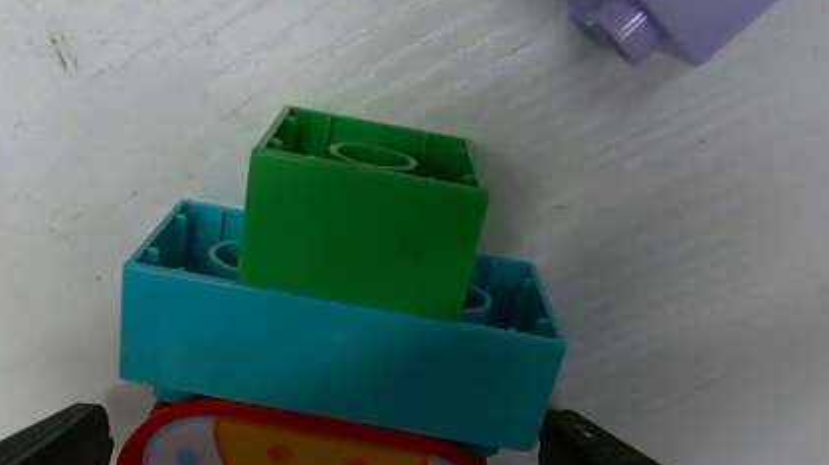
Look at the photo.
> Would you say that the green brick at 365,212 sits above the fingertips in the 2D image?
yes
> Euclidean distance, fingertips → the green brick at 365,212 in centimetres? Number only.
5.7
